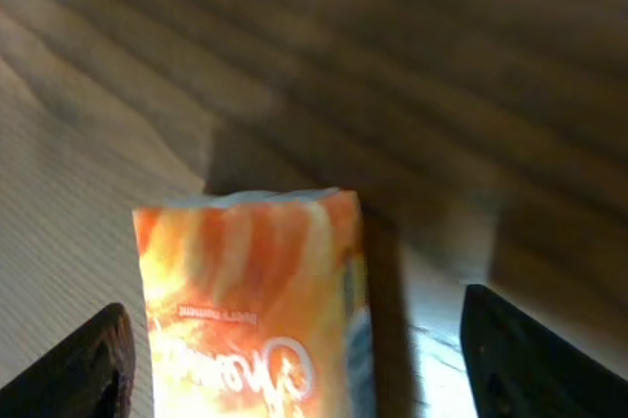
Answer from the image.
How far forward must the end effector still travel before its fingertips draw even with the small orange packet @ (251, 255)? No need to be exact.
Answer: 0.01 meters.
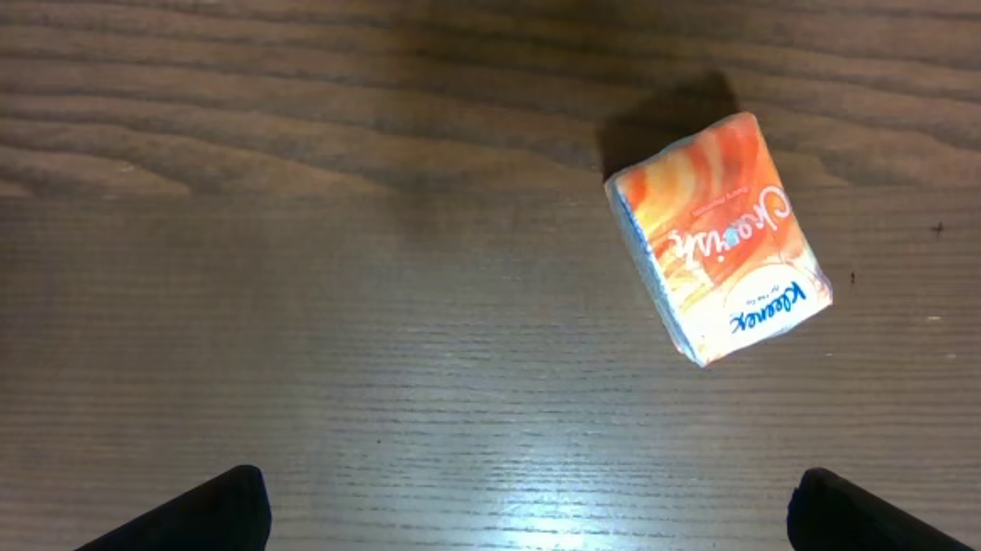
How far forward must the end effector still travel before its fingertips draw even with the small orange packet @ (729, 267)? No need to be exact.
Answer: 0.10 meters.
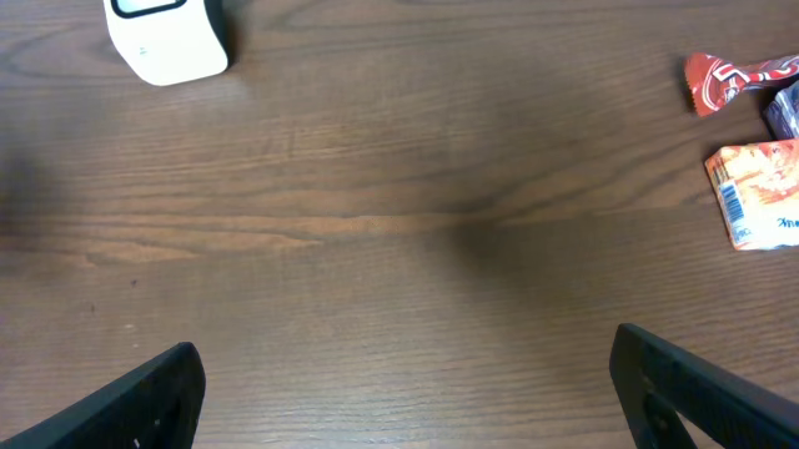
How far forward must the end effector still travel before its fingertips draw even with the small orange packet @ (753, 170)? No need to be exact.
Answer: 0.20 meters.
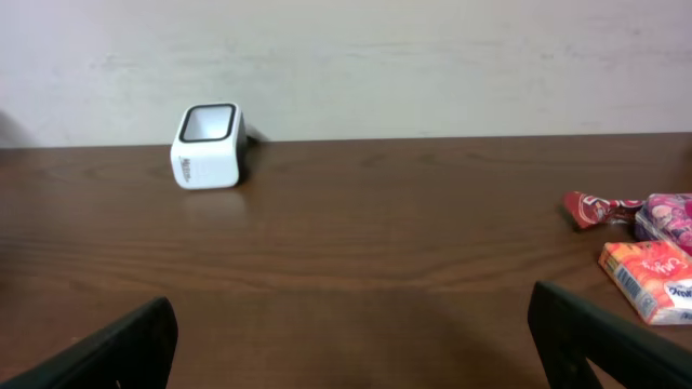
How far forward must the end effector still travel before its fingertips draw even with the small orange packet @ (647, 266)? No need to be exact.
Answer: 0.17 meters.
